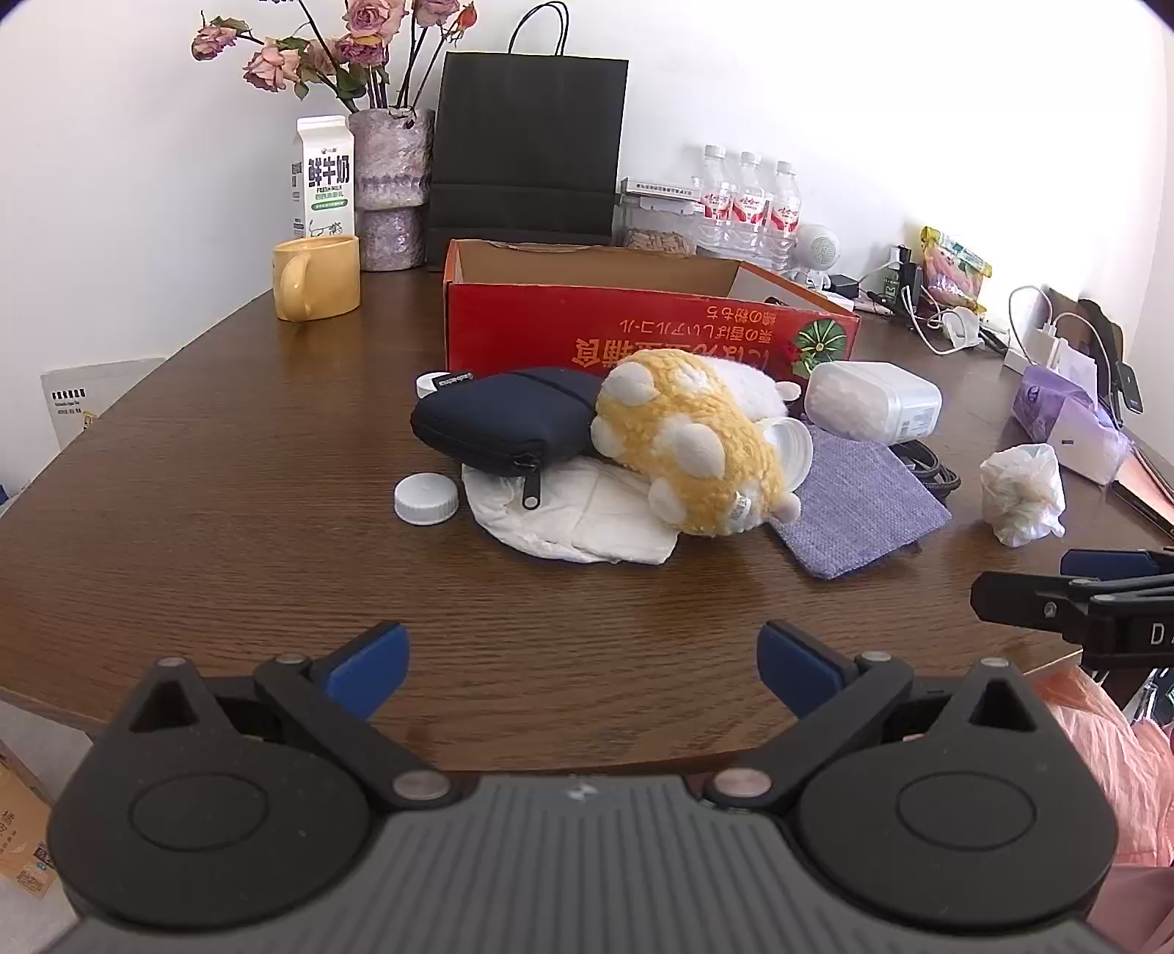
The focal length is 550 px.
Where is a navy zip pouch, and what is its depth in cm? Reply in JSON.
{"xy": [499, 422], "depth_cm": 22.8}
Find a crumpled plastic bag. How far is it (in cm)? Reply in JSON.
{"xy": [1023, 495], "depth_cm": 24.4}
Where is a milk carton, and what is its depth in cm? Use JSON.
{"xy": [322, 175], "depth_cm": 55.7}
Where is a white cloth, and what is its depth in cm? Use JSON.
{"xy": [579, 517], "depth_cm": 23.4}
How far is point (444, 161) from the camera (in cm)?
62.6
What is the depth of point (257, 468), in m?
0.261
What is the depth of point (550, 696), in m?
0.170
